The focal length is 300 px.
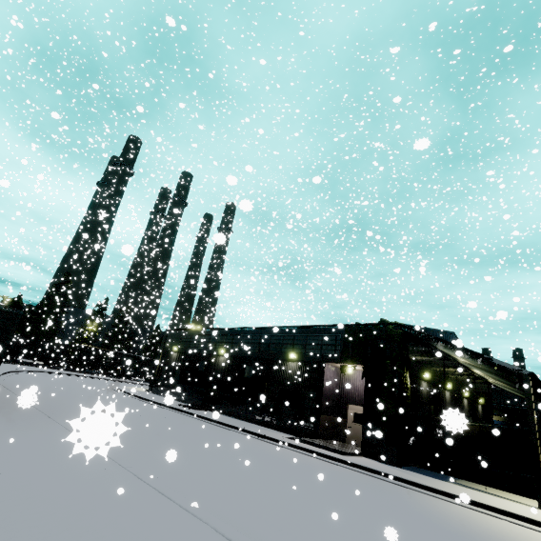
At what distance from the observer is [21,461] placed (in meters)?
6.52

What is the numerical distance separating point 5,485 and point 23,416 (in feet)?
24.2

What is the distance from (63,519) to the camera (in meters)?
4.50

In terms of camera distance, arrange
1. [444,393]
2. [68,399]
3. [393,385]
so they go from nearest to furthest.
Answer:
1. [393,385]
2. [68,399]
3. [444,393]

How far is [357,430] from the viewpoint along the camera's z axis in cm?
2055

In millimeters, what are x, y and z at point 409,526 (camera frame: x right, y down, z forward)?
(3762, 7064, 8246)

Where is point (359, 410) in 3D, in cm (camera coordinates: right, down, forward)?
(610, 986, 2099)

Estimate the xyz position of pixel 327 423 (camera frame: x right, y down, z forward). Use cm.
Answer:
(385, 1074, 2078)

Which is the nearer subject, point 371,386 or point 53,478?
point 53,478

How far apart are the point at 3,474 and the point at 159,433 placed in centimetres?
926

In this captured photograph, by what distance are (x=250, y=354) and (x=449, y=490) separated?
17.3m

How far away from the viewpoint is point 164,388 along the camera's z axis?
34.7m

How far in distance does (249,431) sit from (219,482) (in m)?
11.4

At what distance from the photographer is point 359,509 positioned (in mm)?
8856

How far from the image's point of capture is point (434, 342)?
1863 centimetres

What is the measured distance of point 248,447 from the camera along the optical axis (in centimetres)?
1511

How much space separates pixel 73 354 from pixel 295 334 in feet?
181

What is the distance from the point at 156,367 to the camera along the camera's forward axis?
1471 inches

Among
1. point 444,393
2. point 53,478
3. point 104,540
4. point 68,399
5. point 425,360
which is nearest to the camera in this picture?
point 104,540

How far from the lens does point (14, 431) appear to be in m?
8.69

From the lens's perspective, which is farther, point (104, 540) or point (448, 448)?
point (448, 448)

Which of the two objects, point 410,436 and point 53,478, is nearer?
point 53,478

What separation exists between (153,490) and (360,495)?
7455mm
